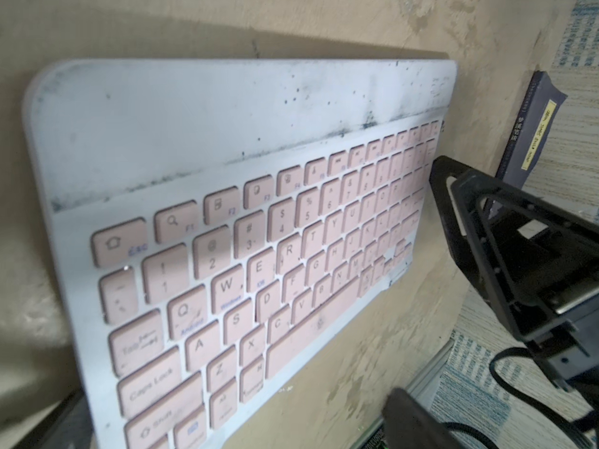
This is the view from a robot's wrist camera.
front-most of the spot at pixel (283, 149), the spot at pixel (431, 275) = The spot at pixel (283, 149)
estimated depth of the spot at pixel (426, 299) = 40.0 cm
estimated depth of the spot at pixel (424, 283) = 36.6 cm
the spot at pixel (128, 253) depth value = 7.7 cm
